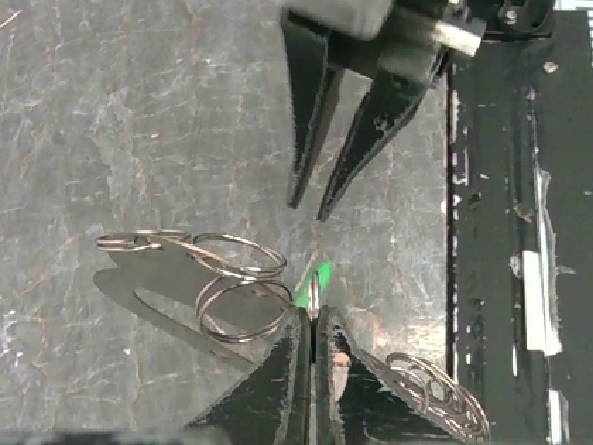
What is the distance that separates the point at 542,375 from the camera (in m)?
0.382

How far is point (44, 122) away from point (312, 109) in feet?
0.990

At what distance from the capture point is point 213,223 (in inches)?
17.51

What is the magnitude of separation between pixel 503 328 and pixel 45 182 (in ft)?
1.145

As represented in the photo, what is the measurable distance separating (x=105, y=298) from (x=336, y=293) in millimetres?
161

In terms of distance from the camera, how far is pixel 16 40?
0.532 metres

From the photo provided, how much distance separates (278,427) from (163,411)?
33.6cm

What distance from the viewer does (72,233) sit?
450mm

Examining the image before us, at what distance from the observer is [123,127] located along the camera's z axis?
485 millimetres

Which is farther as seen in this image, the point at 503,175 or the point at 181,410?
the point at 503,175

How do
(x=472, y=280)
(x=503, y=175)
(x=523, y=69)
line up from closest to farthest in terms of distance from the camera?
1. (x=472, y=280)
2. (x=503, y=175)
3. (x=523, y=69)

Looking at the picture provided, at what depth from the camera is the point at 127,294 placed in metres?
0.427

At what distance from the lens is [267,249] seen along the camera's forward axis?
1.422 feet

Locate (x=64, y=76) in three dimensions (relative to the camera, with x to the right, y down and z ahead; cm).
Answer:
(-19.0, -11.9, 51.1)

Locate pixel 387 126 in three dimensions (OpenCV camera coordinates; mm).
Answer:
(40, -42, 268)

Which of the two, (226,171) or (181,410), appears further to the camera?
(226,171)

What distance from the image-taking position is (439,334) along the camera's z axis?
1.307 feet

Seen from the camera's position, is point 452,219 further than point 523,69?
No

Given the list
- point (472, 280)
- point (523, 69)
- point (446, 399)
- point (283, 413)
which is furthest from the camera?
point (523, 69)

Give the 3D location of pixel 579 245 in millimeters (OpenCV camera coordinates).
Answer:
(197, 16, 414)

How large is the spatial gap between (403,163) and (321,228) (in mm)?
80

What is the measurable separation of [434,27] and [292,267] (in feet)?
0.757

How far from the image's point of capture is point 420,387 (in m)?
0.382
